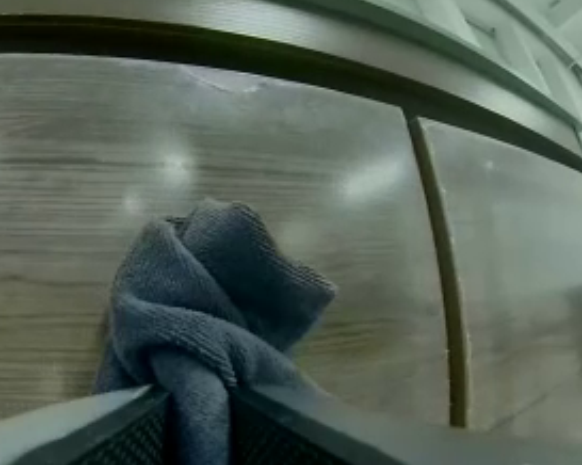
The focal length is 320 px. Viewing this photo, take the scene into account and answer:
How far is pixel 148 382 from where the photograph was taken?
0.09 m

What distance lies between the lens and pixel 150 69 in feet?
0.44

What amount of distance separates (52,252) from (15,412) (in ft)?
0.20

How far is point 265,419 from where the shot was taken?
0.270ft

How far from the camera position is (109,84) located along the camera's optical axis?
12.1 cm

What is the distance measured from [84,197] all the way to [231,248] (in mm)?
62

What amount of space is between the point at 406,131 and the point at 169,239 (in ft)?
0.56

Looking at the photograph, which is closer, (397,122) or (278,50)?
(278,50)

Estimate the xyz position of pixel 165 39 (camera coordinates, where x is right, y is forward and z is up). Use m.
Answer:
(-0.061, 0.145, 0.103)

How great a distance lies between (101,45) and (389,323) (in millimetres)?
200

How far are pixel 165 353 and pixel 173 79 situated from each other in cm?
12.3

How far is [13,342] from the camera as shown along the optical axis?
80mm

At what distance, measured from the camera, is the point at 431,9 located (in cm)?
179.5

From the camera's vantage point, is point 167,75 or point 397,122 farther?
point 397,122

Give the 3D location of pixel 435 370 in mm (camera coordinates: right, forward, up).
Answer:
(79, 166, -71)

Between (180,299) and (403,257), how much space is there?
0.12m

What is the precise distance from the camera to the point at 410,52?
0.766ft

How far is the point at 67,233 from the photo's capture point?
99 millimetres

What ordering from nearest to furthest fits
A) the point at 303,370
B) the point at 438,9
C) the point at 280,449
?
the point at 280,449, the point at 303,370, the point at 438,9

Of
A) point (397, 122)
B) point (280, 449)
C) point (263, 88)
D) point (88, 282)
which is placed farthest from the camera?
point (397, 122)

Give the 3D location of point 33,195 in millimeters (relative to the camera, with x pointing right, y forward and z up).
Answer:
(-96, 95, 15)

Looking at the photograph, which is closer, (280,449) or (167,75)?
(280,449)

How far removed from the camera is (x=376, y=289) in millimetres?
159
